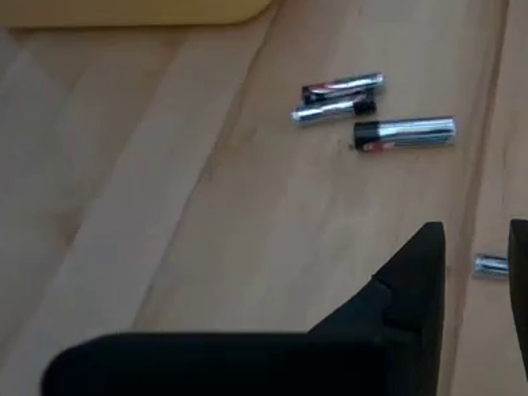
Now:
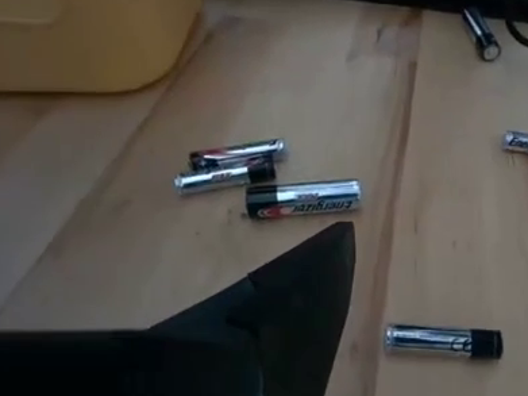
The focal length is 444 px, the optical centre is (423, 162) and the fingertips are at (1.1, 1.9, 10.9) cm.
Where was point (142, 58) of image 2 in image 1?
out of view
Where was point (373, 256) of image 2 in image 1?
[464, 189]
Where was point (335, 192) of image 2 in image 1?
[432, 129]
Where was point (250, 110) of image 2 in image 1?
[349, 35]
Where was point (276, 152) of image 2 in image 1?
[376, 85]
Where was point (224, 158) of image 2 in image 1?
[332, 92]
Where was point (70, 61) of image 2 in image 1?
[194, 0]
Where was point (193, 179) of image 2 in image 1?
[307, 112]
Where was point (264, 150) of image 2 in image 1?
[365, 84]
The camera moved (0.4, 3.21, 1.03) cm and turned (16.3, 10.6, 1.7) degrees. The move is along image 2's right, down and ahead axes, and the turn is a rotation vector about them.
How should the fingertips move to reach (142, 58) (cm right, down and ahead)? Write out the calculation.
Match in image 1: out of view, so can't triangulate
Depth ≈ 22.8 cm
Right of the camera ≈ -14.6 cm
Down from the camera ≈ -5.4 cm
Offset = (right, down, depth) − fingertips = (-14.6, -5.4, 22.8) − (1.1, 1.9, 10.9) = (-15.7, -7.3, 11.9) cm
Would the fingertips close on that exact spot? no
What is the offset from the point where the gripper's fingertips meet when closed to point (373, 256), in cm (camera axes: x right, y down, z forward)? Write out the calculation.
Match in image 1: (464, 189)
Lens distortion: small
With the camera's turn undone = (464, 189) rotated by (-16.3, -10.6, -1.7) degrees = (384, 322)
Shift in y = 322 − 256 = 66 px
Pixels from centre = 322 − 162 = 160 px
Depth = (focal length × move down − pixels from centre × move ahead) ÷ shift = (444 × 3.21 − 160 × 1.03) ÷ 66 = (1425.24 − 164.8) ÷ 66 = 1260.44 ÷ 66 = 19.1 cm
Right of the camera = (x − centre x) × depth ÷ focal length = (373 − 423) × 19.1 ÷ 444 = -2.2 cm
Down from the camera = (y − centre y) × depth ÷ focal length = (256 − 162) × 19.1 ÷ 444 = 4.0 cm
Offset = (right, down, depth) − fingertips = (-2.2, 4.0, 19.1) − (1.1, 1.9, 10.9) = (-3.3, 2.1, 8.2) cm
Would the fingertips close on that exact spot? no
